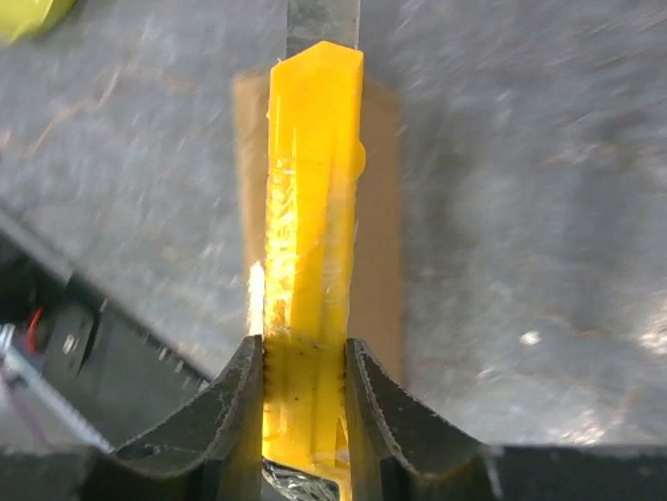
- closest between the spot at (347, 20) and the spot at (449, 273): spot at (347, 20)
- d(the spot at (552, 61), the spot at (630, 207)) (cm): 8
- more remote of the spot at (630, 207) and the spot at (424, 80): spot at (424, 80)
- direct distance the spot at (490, 304)–the spot at (497, 166) (cm): 7
